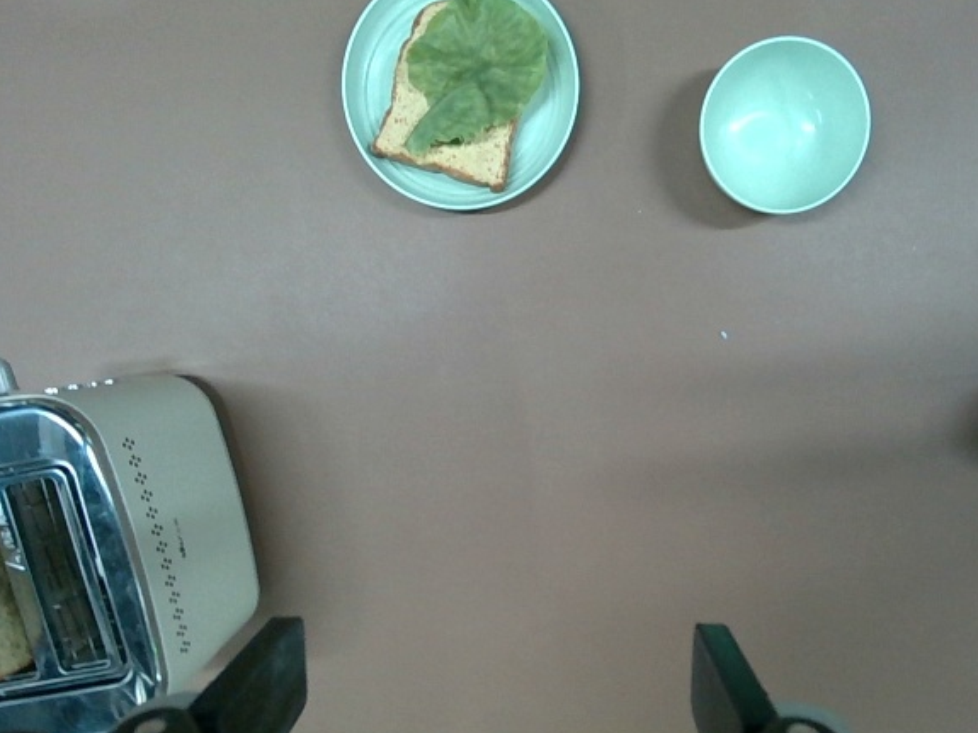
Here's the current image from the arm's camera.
The fingertips would draw even with the toaster after a forward move of 27.9 cm.
